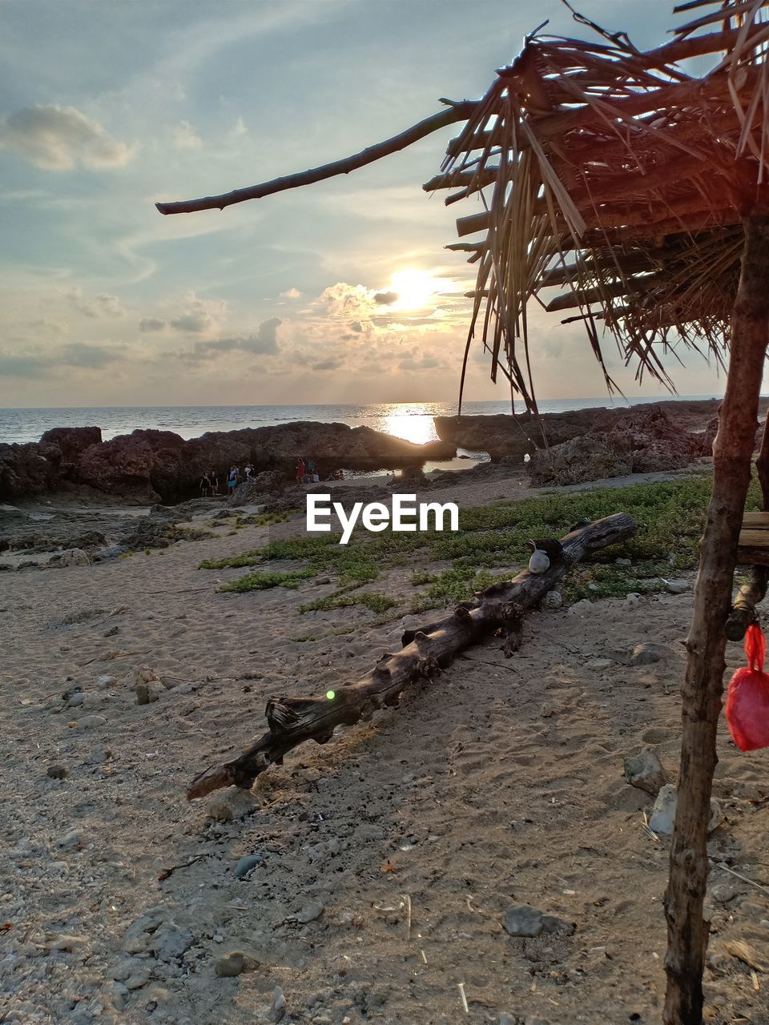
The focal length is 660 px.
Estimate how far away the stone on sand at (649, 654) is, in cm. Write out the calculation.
Edge pixels: (631, 654), (664, 652)
Real size ~ 29.5 cm
Size in the image = sqrt((664 - 631)**2 + (654 - 652)**2) = 33 px
Distance = focal length * real size / size in the image = 660 * 29.5 / 33 = 590.0 cm
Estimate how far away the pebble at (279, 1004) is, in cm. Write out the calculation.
Edge pixels: (280, 988), (276, 1022)
Real size ~ 15.2 cm
Size in the image = sqrt((280 - 276)**2 + (1022 - 988)**2) = 34 px
Distance = focal length * real size / size in the image = 660 * 15.2 / 34 = 295.1 cm
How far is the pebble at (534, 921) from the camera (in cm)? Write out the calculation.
Edge pixels: (502, 920), (575, 925)
Real size ~ 35.3 cm
Size in the image = sqrt((575 - 502)**2 + (925 - 920)**2) = 73 px
Distance = focal length * real size / size in the image = 660 * 35.3 / 73 = 319.2 cm
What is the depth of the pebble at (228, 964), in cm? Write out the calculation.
Edge pixels: (215, 964), (244, 964)
Real size ~ 13.8 cm
Size in the image = 244 - 215 = 29 px
Distance = focal length * real size / size in the image = 660 * 13.8 / 29 = 314.1 cm
